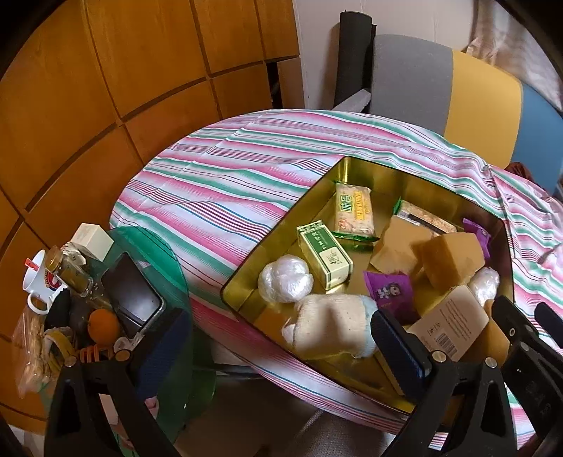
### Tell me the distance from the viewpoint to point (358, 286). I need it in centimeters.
21.9 centimeters.

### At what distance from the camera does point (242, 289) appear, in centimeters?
20.5 centimeters.

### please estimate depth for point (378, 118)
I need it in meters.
Maybe 0.436 meters.

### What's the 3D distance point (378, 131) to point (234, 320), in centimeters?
Around 50.0 centimeters, point to point.

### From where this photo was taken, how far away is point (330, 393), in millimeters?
Approximately 168 millimeters.

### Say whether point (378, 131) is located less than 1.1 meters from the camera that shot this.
yes

